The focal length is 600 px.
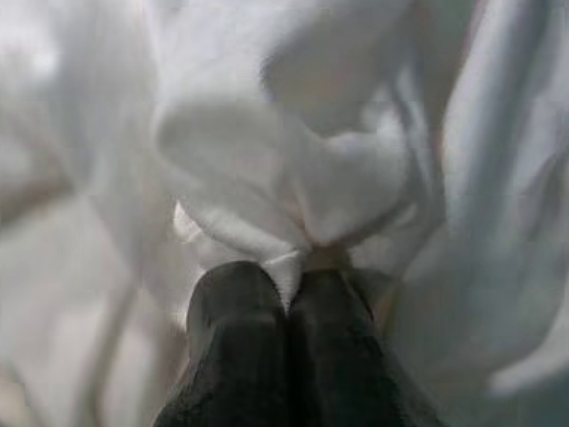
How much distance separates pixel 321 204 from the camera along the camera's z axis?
3.39 inches

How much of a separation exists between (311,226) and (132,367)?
5.3cm

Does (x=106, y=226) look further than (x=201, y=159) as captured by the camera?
Yes

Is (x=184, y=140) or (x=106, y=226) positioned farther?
(x=106, y=226)

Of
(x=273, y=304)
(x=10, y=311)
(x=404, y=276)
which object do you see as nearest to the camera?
(x=273, y=304)

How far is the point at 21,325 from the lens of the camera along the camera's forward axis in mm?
132

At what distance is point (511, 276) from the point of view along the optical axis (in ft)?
0.366

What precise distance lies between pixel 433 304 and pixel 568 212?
3.9 cm

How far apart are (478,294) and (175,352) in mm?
57

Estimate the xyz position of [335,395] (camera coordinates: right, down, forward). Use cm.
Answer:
(0.5, 2.0, 6.3)

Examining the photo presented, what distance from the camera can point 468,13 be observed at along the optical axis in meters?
0.112

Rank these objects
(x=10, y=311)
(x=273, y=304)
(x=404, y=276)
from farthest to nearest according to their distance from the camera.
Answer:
(x=10, y=311), (x=404, y=276), (x=273, y=304)

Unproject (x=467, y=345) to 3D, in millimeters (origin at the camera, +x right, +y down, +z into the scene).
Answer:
(33, 24, 109)

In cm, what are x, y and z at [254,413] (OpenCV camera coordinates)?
(-0.3, 2.0, 5.9)

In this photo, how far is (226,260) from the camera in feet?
0.293

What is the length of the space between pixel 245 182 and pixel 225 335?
0.99 inches

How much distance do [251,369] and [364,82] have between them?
4.9 cm

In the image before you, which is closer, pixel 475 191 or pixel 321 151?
pixel 321 151

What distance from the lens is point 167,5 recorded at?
10.8cm

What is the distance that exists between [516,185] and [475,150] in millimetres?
14

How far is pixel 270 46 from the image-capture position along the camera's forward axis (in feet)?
0.269

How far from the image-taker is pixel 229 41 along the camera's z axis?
85 mm

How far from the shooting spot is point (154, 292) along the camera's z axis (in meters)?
0.113
